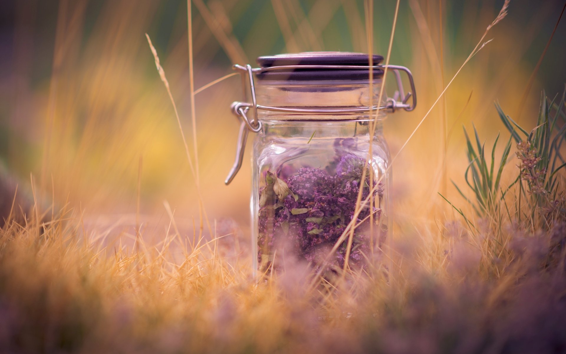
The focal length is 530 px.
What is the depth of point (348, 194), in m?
0.216
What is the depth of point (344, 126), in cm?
23.3
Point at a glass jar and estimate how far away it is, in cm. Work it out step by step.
Location: (319, 159)
Opposite edges: (317, 268), (319, 52)
Span in the image = √((319 − 317)² + (268 − 52)²) = 216 px
Actual span ≈ 9.1 cm
Distance from the camera = focal length × actual span / span in the image = 530 × 9.1 / 216 = 22.3 cm
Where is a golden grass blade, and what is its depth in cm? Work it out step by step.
Location: (181, 130)
Opposite edges: (145, 33), (212, 234)
Span in the image = √((212 − 145)² + (234 − 33)²) = 212 px
Actual span ≈ 9.1 cm
Distance from the camera = focal length × actual span / span in the image = 530 × 9.1 / 212 = 22.8 cm
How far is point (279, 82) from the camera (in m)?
0.226
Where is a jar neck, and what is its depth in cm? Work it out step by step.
Location: (319, 99)
Opposite edges: (257, 99), (386, 98)
Span in the image = √((386 − 257)² + (99 − 98)²) = 129 px
Actual span ≈ 5.6 cm
Distance from the camera = focal length × actual span / span in the image = 530 × 5.6 / 129 = 23.0 cm
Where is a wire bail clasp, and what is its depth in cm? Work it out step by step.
Location: (256, 123)
Opposite edges: (236, 116), (414, 83)
Span in the image = √((414 − 236)² + (116 − 83)²) = 181 px
Actual span ≈ 8.4 cm
Distance from the camera = focal length × actual span / span in the image = 530 × 8.4 / 181 = 24.6 cm
